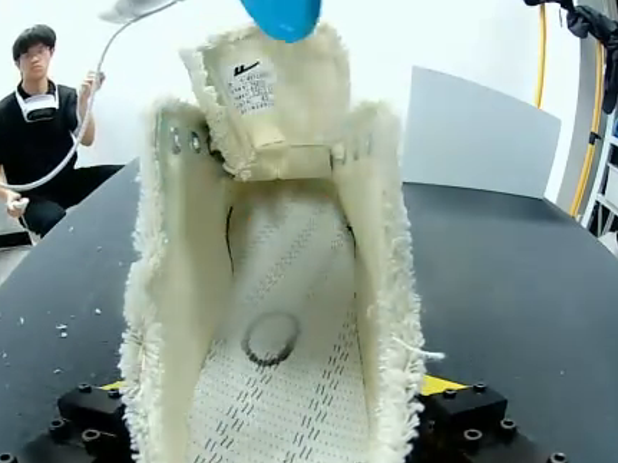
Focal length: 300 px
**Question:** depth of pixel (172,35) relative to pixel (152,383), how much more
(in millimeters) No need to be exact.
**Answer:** 1053mm

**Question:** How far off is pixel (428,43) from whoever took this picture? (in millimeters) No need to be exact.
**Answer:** 1232mm

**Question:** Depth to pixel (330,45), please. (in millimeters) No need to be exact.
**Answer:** 122mm

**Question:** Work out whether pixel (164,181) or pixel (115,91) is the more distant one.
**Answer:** pixel (115,91)

